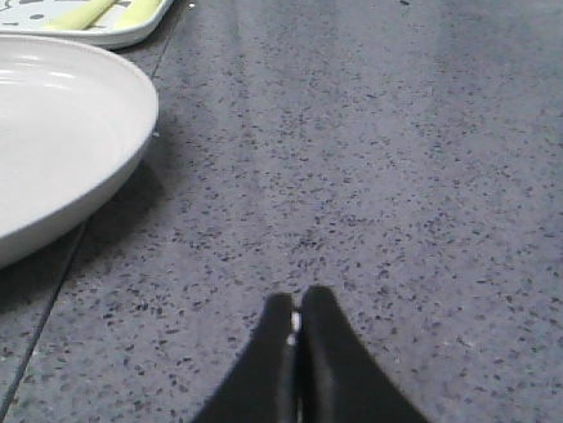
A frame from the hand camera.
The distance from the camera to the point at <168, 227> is 0.245 meters.
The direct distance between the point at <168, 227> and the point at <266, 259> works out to 0.042 meters.
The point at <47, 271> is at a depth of 0.224 meters.
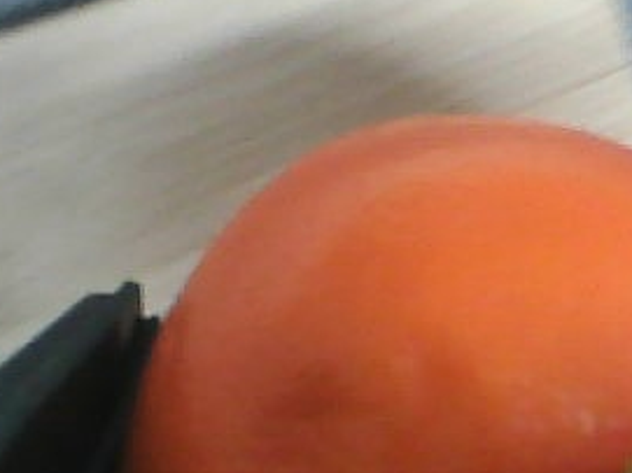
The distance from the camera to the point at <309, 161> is 0.111 meters.
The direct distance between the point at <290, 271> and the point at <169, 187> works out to 0.069 meters.
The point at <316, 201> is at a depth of 0.101 meters.
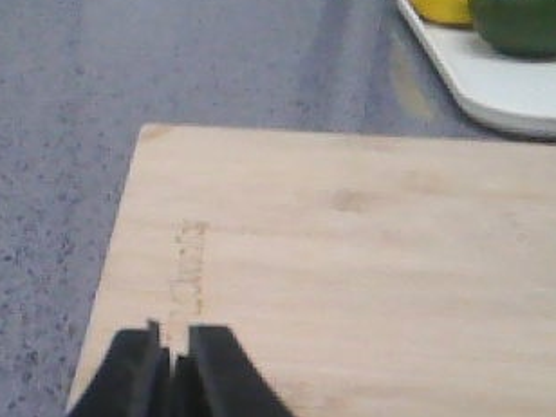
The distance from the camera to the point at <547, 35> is 0.517 meters.
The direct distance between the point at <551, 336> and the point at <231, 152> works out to 0.143 meters.
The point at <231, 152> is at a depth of 0.349 meters.
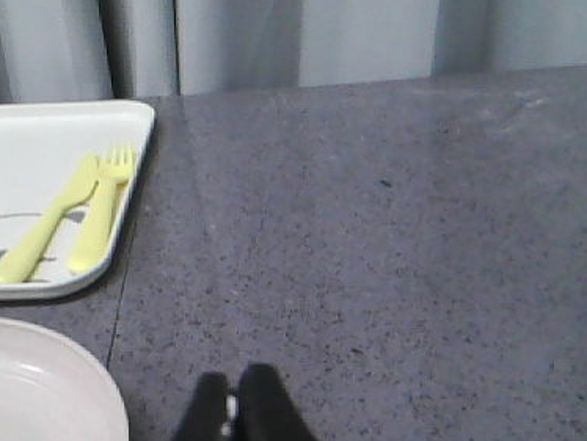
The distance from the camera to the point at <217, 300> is 0.423 meters.
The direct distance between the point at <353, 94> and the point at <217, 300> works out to 0.315 meters.
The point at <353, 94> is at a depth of 0.681 meters.
